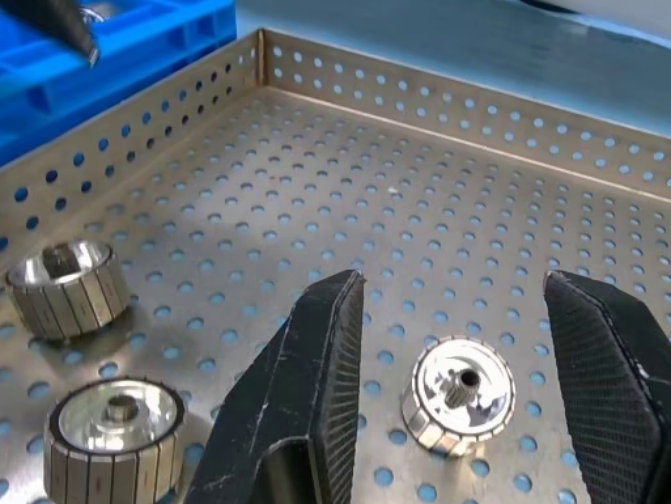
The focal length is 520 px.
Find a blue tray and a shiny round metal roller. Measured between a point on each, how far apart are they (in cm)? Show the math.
Blue tray: pixel (174, 17), depth ≈ 28.0 cm
Shiny round metal roller: pixel (69, 289), depth ≈ 17.8 cm
Difference across the image ≈ 14.0 cm
Depth difference = 28.0 - 17.8 = 10.2 cm
Straight-line distance = √(difference across the image² + depth difference²) = √(14.0² + 10.2²) = 17.3 cm
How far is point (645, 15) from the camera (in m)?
0.548
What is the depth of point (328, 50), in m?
0.334
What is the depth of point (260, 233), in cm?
24.5
